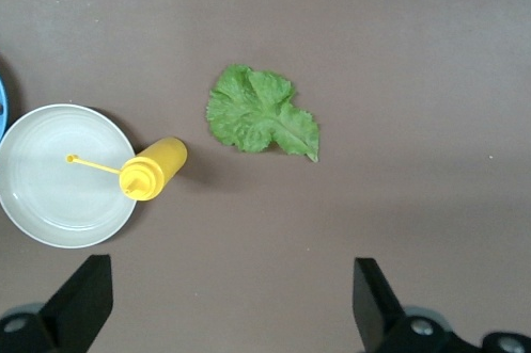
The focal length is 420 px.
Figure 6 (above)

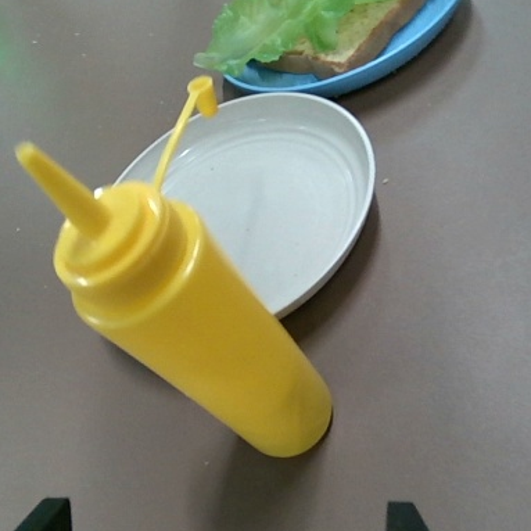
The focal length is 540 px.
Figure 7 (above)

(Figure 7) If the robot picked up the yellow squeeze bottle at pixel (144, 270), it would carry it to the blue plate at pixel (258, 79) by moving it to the right in the frame.
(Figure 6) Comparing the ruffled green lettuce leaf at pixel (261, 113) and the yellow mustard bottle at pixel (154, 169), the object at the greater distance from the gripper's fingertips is the ruffled green lettuce leaf.
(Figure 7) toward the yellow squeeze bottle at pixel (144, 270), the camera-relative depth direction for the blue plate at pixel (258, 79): closer
